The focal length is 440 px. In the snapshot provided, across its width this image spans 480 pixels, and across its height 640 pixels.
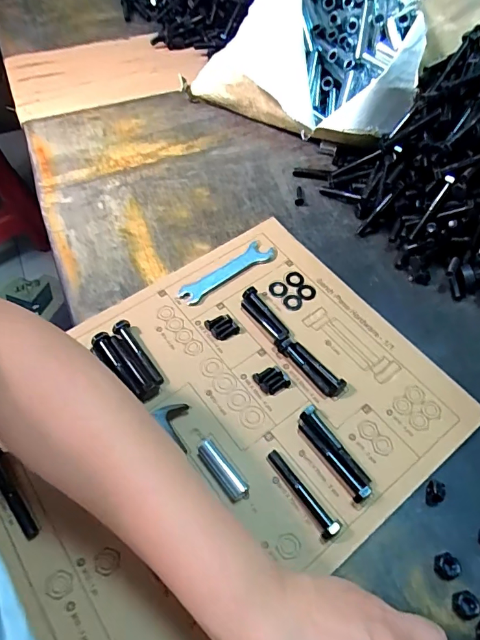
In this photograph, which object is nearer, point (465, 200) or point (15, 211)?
point (465, 200)

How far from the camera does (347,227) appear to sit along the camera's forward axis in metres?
0.508

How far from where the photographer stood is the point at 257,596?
0.245 metres

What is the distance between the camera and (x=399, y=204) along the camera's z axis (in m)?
0.472

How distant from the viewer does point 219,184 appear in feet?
1.780

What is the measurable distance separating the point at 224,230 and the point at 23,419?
1.047ft

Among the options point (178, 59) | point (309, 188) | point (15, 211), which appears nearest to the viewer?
point (309, 188)

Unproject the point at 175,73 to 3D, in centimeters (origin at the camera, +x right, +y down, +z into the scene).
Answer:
(-9.8, -37.5, 66.1)

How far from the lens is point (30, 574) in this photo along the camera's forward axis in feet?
1.016

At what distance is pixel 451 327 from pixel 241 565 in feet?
1.032

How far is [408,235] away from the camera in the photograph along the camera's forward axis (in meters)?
0.469

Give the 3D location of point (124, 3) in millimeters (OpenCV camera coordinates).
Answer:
(-210, -577, 794)

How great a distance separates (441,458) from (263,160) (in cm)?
40.8

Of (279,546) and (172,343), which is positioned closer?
(279,546)

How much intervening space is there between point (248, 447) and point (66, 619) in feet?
0.569

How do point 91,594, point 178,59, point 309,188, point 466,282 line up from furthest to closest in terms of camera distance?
point 178,59
point 309,188
point 466,282
point 91,594

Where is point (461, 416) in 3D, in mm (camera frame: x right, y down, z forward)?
(196, 85, 385)

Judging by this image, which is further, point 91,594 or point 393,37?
point 393,37

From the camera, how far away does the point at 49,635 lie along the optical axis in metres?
0.293

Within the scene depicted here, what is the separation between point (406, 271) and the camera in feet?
1.582

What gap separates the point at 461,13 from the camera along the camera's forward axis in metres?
0.484

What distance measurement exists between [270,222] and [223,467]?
0.930ft

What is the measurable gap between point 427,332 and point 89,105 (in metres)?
0.534
